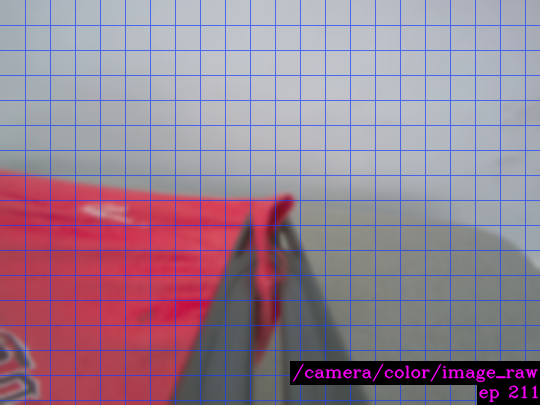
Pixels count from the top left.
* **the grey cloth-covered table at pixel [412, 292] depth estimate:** 30.2 centimeters
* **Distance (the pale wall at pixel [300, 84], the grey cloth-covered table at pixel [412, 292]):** 30.6 centimeters
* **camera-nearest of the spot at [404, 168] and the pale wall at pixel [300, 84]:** The pale wall at pixel [300, 84]
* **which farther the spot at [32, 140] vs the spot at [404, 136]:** The spot at [32, 140]
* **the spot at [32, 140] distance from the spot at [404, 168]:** 75.6 centimeters
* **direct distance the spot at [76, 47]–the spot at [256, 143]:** 31.3 centimeters
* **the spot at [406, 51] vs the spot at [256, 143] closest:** The spot at [406, 51]
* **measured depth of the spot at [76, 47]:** 39.7 centimeters
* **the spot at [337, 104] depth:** 40.9 centimeters
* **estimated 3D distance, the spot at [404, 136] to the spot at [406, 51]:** 13.0 centimeters
